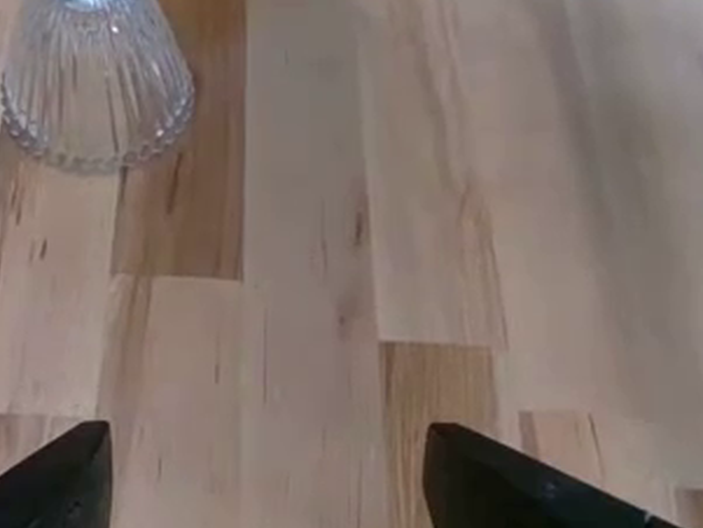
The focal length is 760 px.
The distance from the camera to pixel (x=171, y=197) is 26 centimeters.
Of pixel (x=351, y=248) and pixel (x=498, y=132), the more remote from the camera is pixel (x=498, y=132).
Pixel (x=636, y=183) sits 31 centimeters from the camera.
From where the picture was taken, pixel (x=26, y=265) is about 24 centimeters away.
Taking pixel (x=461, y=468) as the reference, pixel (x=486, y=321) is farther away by 17 centimeters.
